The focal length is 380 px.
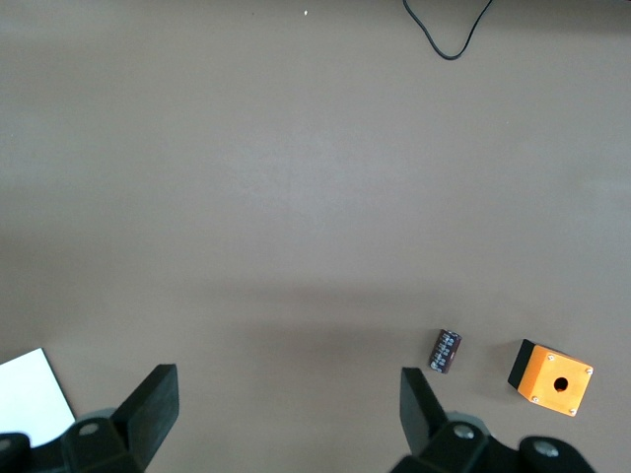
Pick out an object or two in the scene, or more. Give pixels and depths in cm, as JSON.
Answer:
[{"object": "small black cylinder", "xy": [446, 351], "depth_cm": 57.9}, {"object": "orange box", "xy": [552, 378], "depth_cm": 54.4}]

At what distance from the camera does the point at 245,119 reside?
0.583m

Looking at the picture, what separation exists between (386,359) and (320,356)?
0.105 m

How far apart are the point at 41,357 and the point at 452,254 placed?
2.167 ft

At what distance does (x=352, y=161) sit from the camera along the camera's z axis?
58.7 cm

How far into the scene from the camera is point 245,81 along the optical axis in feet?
1.902

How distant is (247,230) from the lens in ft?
1.945

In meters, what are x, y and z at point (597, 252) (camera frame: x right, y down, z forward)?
(0.441, 0.023, 0.595)

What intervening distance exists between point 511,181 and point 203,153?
0.478 meters

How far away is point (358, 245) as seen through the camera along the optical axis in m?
0.594

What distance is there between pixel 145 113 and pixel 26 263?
0.304m

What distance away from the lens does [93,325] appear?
602 millimetres

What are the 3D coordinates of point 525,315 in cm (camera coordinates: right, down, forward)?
(32.8, 12.3, 60.0)

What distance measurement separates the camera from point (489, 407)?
609 mm

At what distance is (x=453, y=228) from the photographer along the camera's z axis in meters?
0.593
